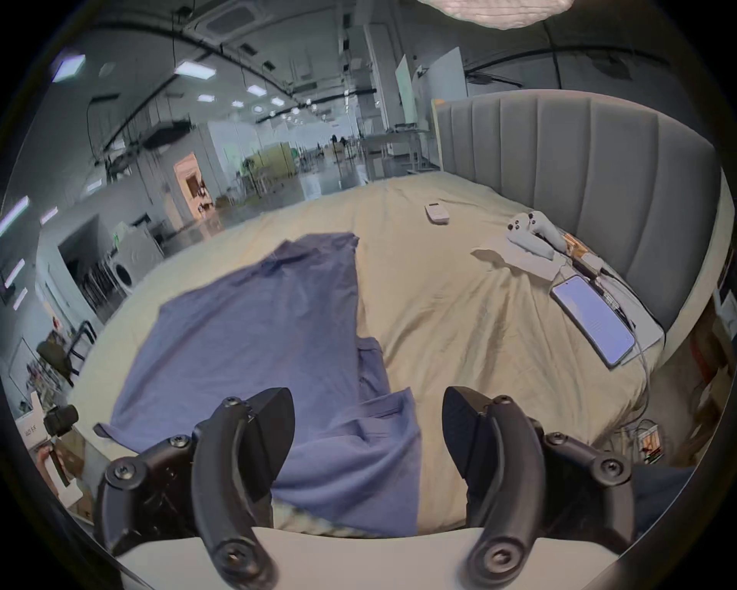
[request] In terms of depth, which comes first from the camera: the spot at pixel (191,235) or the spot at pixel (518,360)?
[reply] the spot at pixel (518,360)
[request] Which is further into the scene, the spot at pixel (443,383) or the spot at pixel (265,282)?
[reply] the spot at pixel (265,282)
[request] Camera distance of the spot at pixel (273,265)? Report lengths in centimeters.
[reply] 47.0 centimetres
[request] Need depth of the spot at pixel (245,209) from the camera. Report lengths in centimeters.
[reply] 434.3 centimetres
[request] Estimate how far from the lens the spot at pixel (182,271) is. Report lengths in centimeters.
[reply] 70.7 centimetres
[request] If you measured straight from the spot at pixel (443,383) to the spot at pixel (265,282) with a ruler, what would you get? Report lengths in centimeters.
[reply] 40.8 centimetres
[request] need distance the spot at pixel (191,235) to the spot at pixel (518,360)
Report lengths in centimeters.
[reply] 632.0 centimetres
